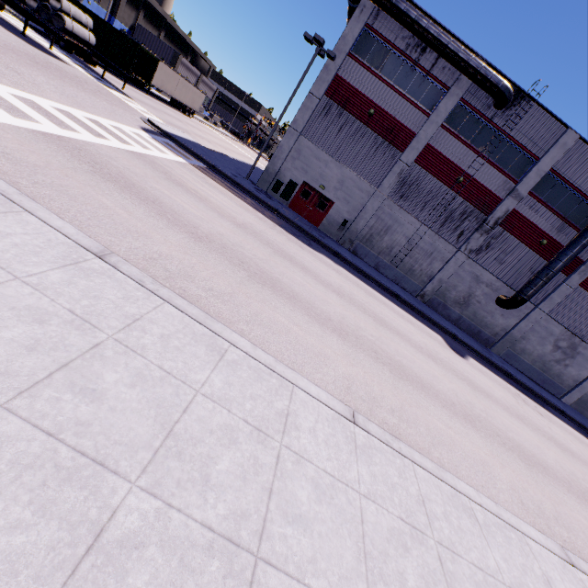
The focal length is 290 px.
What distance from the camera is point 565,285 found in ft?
74.7

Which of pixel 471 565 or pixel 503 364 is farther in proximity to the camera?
pixel 503 364

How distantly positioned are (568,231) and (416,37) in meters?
17.4

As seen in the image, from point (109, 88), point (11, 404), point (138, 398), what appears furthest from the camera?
point (109, 88)

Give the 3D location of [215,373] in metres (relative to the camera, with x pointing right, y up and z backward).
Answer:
(-1.10, -1.11, -4.10)

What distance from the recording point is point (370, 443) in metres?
4.88

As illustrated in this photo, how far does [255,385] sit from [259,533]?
1866 mm

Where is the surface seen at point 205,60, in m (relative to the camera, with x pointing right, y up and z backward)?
(-19.60, 51.70, -65.00)

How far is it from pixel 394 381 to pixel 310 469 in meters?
5.27

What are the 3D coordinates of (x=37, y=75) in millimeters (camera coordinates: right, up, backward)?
(-10925, 9283, -12508)

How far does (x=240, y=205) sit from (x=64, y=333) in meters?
12.9

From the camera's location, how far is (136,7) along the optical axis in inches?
1764

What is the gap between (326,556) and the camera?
9.68ft

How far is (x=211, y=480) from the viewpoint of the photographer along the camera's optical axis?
289 centimetres

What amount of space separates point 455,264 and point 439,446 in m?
19.9

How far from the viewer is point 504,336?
24656mm

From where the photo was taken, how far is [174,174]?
41.1ft

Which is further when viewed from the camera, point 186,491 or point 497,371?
point 497,371

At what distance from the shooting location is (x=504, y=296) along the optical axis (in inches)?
925

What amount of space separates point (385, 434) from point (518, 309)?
25.1 m

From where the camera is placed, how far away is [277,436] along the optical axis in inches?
151

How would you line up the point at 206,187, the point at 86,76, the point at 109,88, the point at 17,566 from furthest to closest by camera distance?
the point at 109,88 → the point at 86,76 → the point at 206,187 → the point at 17,566
